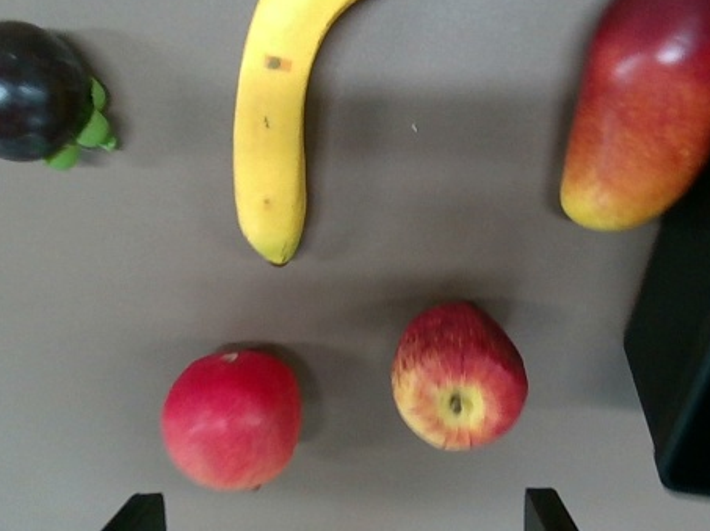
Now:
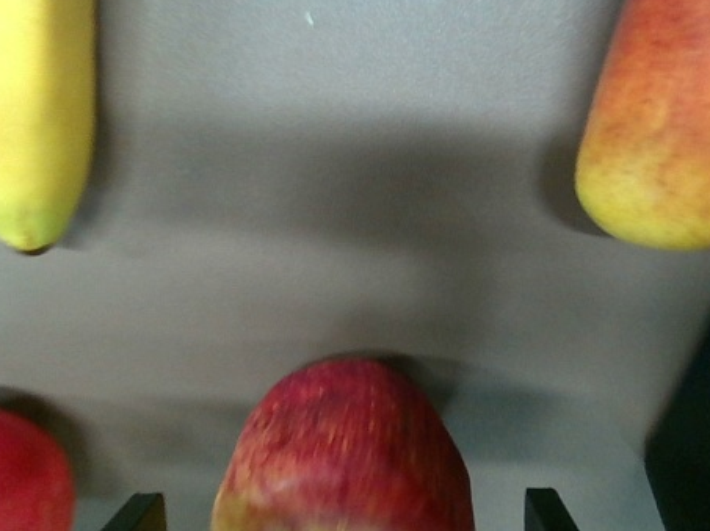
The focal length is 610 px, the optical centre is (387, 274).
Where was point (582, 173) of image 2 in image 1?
[563, 197]
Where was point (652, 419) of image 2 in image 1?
[625, 319]
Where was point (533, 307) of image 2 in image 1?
[549, 264]
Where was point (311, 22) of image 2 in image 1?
[415, 130]
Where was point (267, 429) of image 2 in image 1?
[416, 341]
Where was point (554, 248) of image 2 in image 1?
[556, 230]
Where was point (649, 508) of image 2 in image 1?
[631, 373]
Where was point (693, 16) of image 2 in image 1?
[601, 131]
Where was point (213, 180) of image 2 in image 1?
[368, 215]
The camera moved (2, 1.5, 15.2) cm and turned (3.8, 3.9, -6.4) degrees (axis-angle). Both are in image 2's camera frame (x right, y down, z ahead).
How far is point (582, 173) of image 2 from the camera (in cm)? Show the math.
Same point in image 1: (563, 197)
Lens distortion: small
Without the rotation = (563, 197) rotated by (-3.8, -3.9, 6.4) degrees = (523, 256)
Disparity in y = 256 − 173 = 83 px
Pixels from centre = 256 − 274 = -18 px
Depth = (focal length × move down − pixels from centre × move ahead) / disparity = (610 × 1.5 − (-18) × 15.2) / 83 = (915 − (-273.6)) / 83 = 1188.6 / 83 = 14.3 cm
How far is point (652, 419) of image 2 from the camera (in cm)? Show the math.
Same point in image 1: (625, 319)
Lens distortion: small
Without the rotation = (625, 319) rotated by (-3.8, -3.9, 6.4) degrees = (572, 382)
Disparity in x = 572 − 652 = -80 px
Pixels from centre = 572 − 387 = 185 px
Depth = (focal length × move right − pixels from centre × move ahead) / disparity = (610 × 2 − 185 × 15.2) / (-80) = (1220 − 2812) / (-80) = -1592 / (-80) = 19.9 cm
